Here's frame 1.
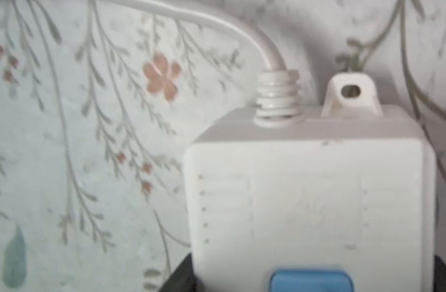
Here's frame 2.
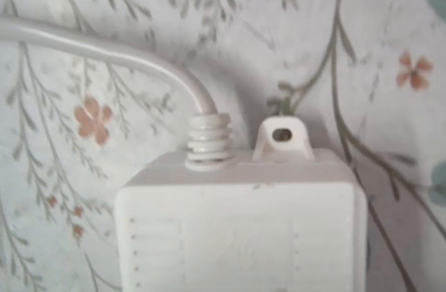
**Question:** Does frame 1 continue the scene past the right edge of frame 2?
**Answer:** no

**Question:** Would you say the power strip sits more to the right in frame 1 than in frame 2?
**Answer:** yes

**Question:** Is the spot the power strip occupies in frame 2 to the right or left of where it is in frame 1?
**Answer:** left

